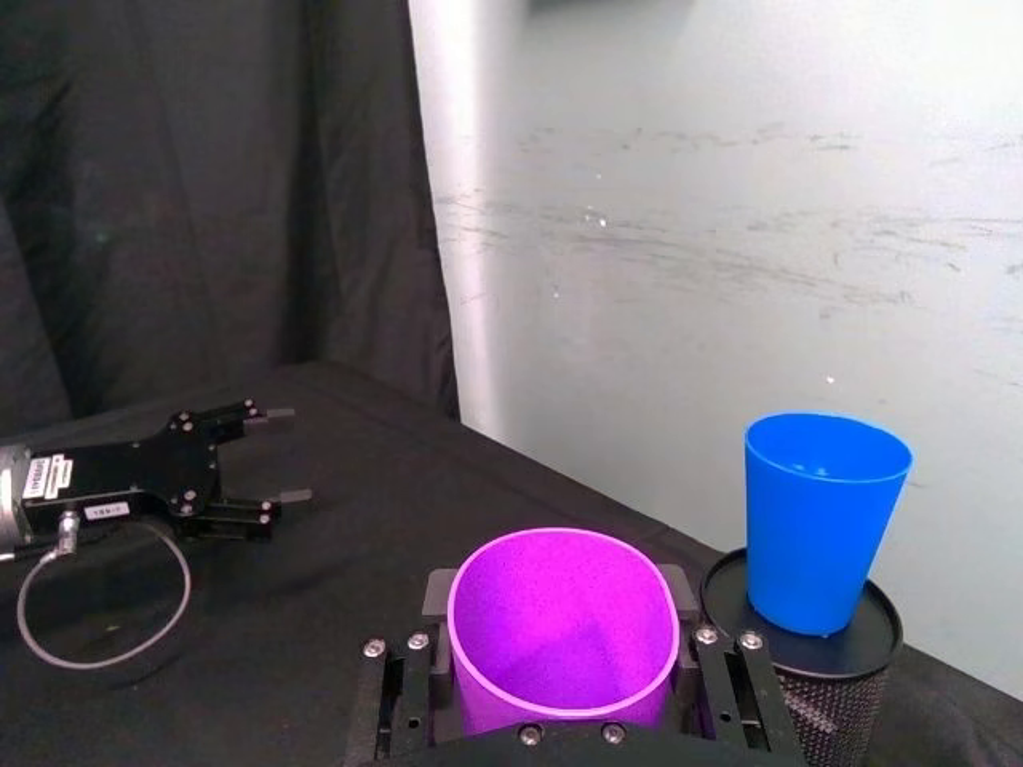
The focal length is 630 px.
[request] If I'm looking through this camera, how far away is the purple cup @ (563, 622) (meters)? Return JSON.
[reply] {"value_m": 0.167}
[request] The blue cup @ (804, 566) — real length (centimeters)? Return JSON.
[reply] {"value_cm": 9.6}
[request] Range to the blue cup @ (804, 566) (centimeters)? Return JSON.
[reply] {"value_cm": 25.3}
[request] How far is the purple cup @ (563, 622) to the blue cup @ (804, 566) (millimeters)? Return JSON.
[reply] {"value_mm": 135}
